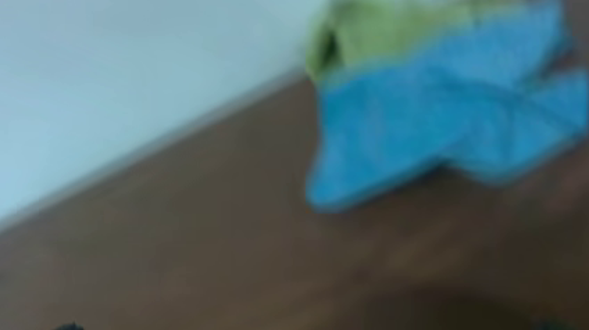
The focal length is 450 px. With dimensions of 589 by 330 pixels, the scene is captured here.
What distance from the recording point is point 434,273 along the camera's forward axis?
0.28 meters

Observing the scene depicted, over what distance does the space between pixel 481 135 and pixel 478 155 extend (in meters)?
0.02

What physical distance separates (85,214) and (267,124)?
231 millimetres

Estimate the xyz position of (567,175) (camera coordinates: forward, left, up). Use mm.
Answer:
(295, -181, -7)

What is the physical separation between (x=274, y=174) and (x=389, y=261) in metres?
0.16

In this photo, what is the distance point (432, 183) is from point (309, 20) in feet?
0.97

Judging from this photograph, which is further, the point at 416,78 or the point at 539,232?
the point at 416,78

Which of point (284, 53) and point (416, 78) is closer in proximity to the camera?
point (416, 78)

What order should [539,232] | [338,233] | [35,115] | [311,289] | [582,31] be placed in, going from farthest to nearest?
[35,115] > [582,31] > [338,233] > [311,289] > [539,232]

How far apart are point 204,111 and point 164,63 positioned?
76mm

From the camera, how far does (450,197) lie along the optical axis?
32.0 centimetres

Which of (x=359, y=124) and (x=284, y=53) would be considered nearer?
(x=359, y=124)

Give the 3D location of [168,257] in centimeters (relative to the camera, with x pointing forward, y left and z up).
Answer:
(39.6, 11.1, -8.2)

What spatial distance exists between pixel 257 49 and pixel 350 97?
0.19 meters

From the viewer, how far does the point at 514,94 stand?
0.34m

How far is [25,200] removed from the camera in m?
0.58

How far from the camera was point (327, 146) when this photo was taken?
1.308ft

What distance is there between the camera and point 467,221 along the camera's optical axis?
11.76 inches

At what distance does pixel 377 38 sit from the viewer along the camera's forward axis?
18.92 inches

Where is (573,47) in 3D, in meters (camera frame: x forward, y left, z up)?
(0.392, -0.242, 0.102)

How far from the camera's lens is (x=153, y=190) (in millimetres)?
490

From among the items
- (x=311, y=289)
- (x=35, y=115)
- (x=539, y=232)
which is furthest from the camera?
(x=35, y=115)

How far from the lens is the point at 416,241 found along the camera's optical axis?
0.30 m
